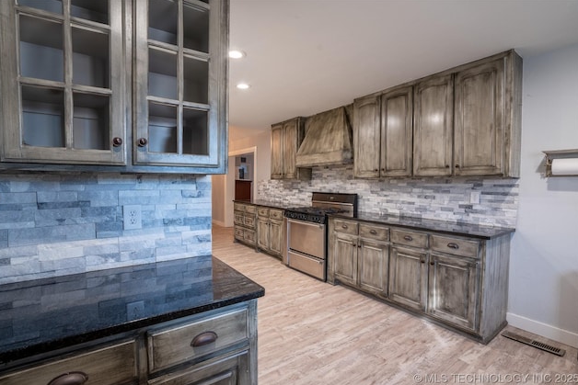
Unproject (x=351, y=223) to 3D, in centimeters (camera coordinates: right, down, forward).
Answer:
(77, 39, 349)

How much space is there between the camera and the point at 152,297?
1.12 meters

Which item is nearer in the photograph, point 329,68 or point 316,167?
point 329,68

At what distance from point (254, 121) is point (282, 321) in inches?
145

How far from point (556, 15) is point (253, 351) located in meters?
2.82

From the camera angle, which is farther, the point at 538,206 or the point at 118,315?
the point at 538,206

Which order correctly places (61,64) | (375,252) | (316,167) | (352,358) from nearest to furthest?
(61,64)
(352,358)
(375,252)
(316,167)

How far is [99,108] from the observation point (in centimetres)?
125

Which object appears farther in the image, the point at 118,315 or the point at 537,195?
the point at 537,195

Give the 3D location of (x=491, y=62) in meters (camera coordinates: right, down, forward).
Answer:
(1.78, -1.15, 2.51)

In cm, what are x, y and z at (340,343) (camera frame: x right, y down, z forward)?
(44, 129, 242)

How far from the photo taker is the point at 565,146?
238cm

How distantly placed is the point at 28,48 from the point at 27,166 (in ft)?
1.75

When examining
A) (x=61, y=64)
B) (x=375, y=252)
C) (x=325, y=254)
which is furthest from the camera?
(x=325, y=254)

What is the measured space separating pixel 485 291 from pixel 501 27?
207cm

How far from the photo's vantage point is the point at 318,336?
2515 millimetres

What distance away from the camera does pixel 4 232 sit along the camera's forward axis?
1199 millimetres

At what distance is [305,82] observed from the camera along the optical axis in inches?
126

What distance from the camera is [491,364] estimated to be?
2148 millimetres

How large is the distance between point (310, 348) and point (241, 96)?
3021 millimetres

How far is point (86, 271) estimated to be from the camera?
1357 millimetres

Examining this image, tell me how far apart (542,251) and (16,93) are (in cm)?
366

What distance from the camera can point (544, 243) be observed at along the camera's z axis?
2500 mm
